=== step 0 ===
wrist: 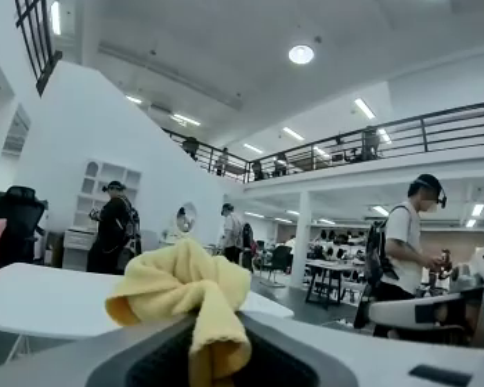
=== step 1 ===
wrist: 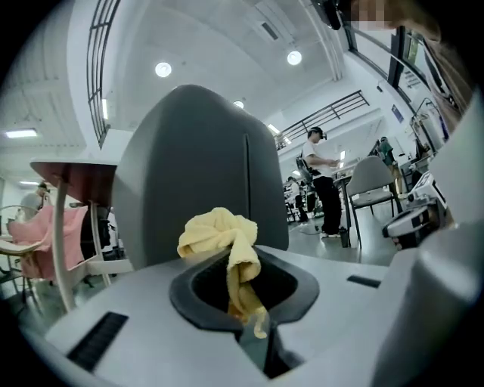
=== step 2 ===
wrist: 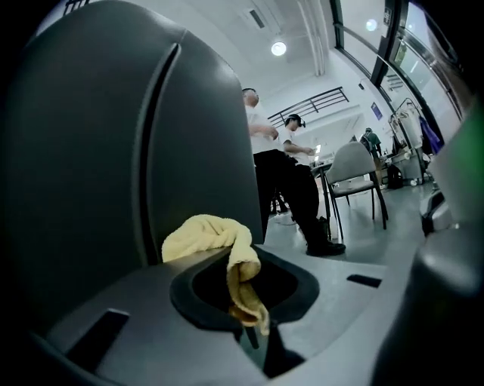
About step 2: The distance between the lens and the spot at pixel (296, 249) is 1.00 meters.
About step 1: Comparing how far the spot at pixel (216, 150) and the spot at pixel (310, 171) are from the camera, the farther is the spot at pixel (310, 171).
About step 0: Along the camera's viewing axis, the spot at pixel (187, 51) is 5.22 meters out.
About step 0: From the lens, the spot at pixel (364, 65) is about 4.40 meters away.
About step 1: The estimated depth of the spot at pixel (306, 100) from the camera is 3.73 meters.
